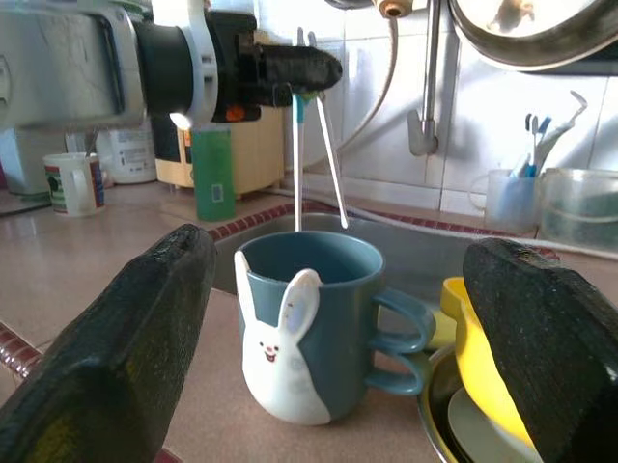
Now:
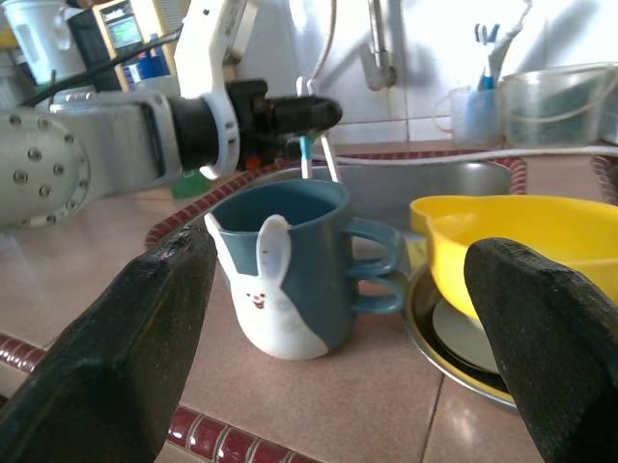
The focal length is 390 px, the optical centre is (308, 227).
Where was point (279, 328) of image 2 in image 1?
[285, 386]
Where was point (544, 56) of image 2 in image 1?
[590, 157]
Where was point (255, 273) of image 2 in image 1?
[274, 324]
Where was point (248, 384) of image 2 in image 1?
[238, 439]
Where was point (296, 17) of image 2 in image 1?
[352, 73]
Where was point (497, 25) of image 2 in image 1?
[549, 118]
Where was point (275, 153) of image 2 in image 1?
moved
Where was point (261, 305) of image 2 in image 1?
[272, 358]
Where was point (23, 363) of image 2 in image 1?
[11, 359]
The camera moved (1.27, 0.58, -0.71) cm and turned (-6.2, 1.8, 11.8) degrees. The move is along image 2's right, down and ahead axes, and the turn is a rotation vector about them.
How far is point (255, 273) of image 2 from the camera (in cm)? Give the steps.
Match in image 1: (274, 324)
Lens distortion: small
With the camera's turn undone = (274, 324) rotated by (6.2, -1.8, -11.8) degrees = (278, 287)
Parallax in x = 278 - 255 = 23 px
Pixels from centre = 278 - 308 = -30 px
Depth = (focal length * move right - pixels from centre * move ahead) / parallax = (390 * 1.27 - (-30) * (-0.71)) / 23 = (495.3 - 21.3) / 23 = 474 / 23 = 20.6 cm
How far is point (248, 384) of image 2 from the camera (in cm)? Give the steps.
Match in image 1: (238, 439)
Lens distortion: small
With the camera's turn undone = (238, 439) rotated by (6.2, -1.8, -11.8) degrees = (268, 399)
Parallax in x = 268 - 248 = 20 px
Pixels from centre = 268 - 308 = -40 px
Depth = (focal length * move right - pixels from centre * move ahead) / parallax = (390 * 1.27 - (-40) * (-0.71)) / 20 = (495.3 - 28.4) / 20 = 466.9 / 20 = 23.3 cm
